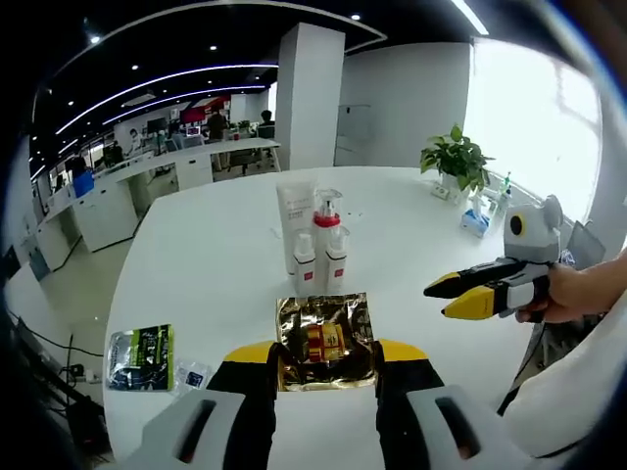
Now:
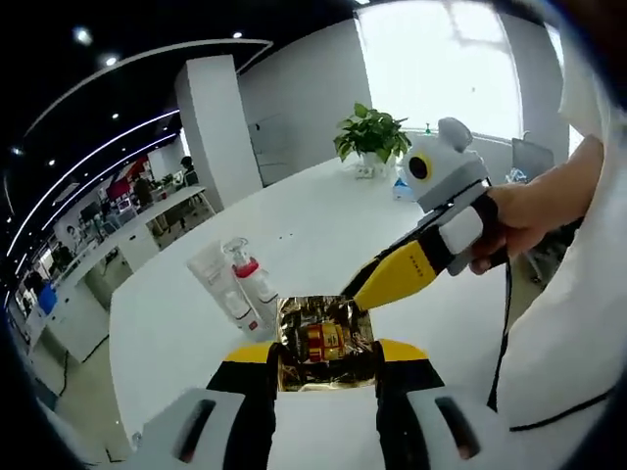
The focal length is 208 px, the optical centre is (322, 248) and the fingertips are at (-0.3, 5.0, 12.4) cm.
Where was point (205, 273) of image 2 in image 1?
[289, 205]
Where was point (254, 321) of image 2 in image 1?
[311, 272]
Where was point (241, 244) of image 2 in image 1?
[334, 196]
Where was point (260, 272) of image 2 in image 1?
[340, 228]
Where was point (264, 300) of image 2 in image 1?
[332, 255]
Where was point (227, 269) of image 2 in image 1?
[311, 212]
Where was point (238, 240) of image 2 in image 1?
[333, 191]
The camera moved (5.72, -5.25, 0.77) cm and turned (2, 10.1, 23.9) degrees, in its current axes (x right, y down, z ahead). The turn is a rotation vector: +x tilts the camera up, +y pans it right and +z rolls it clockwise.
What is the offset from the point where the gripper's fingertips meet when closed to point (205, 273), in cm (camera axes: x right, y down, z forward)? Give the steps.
In image 1: (289, 205)
Lens distortion: too large to triangulate
Depth: about 26.1 cm
Right of the camera: about -16.8 cm
Down from the camera: about 3.6 cm
Offset = (right, down, depth) - fingertips = (-16.8, 3.6, 26.1) - (-0.3, 5.0, 12.4) = (-16.5, -1.4, 13.7) cm
Between the fingers? no
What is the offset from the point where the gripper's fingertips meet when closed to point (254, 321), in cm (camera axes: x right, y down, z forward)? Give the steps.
In image 1: (311, 272)
Lens distortion: too large to triangulate
Depth: about 30.1 cm
Right of the camera: about -10.9 cm
Down from the camera: about 11.6 cm
Offset = (right, down, depth) - fingertips = (-10.9, 11.6, 30.1) - (-0.3, 5.0, 12.4) = (-10.6, 6.6, 17.7) cm
Between the fingers? no
